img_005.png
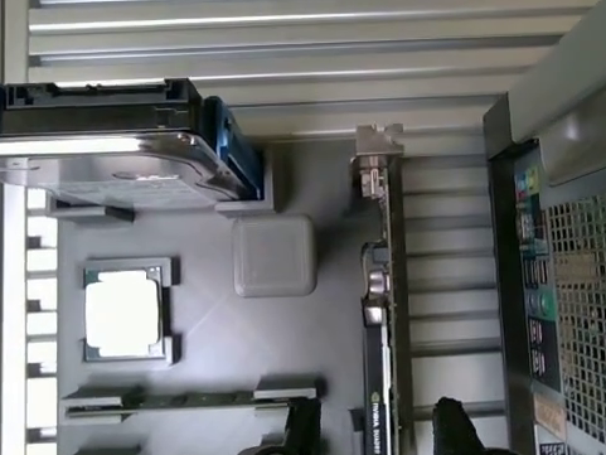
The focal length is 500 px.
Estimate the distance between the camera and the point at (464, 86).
The camera is 12.7 in from the point at (464, 86).
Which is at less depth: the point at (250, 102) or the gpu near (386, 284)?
The nearer one is the gpu near (386, 284).
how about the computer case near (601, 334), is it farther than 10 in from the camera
nope
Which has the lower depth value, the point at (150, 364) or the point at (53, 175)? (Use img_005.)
The point at (53, 175), I think.
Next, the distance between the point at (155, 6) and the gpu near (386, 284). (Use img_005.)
It's about 9.7 in.
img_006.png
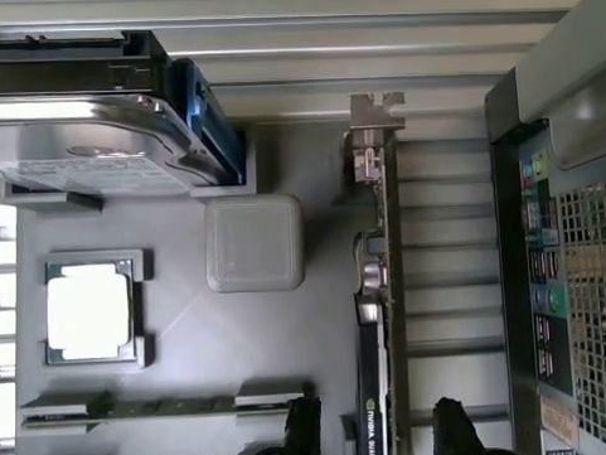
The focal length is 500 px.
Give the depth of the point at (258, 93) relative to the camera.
Estimated at 11.8 in.
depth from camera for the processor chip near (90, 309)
Its depth is about 10.7 in.
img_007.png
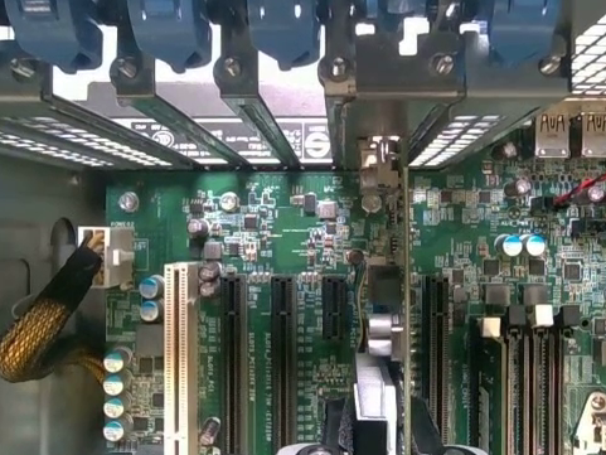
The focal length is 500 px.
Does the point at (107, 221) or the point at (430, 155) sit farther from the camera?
It would be the point at (107, 221).
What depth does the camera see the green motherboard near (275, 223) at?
I'd estimate 8.2 in.
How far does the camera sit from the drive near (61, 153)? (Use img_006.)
Roughly 7.2 in.
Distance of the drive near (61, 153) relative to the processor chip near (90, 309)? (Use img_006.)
approx 4.6 in
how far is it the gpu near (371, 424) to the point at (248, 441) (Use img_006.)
Straight line: 3.9 in.
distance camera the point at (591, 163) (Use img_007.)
Maybe 7.6 in.
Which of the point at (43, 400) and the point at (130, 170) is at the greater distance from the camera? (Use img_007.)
My answer is the point at (130, 170).
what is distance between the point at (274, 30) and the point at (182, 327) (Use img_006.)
About 7.2 in, straight-line.
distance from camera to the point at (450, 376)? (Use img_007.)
Maybe 7.9 in.
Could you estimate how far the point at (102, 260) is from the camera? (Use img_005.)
12.2 in or so.
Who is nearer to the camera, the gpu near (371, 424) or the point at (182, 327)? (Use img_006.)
Going with the gpu near (371, 424).
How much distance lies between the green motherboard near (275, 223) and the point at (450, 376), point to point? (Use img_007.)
About 3.8 in apart.
